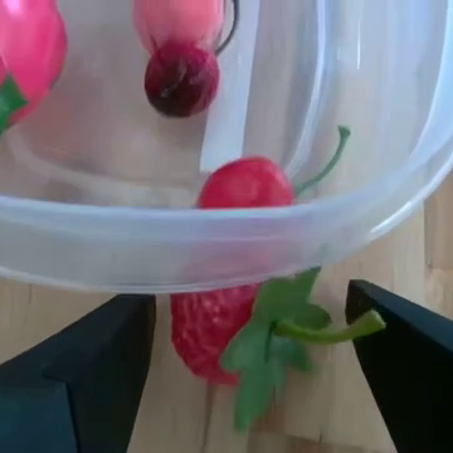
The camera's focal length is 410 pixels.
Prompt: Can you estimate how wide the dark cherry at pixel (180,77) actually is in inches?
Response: The real-world width of the dark cherry at pixel (180,77) is close to 0.9 inches.

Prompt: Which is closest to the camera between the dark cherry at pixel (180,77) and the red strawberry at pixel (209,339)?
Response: The dark cherry at pixel (180,77) and the red strawberry at pixel (209,339) differ in depth, and the closer of them is the red strawberry.

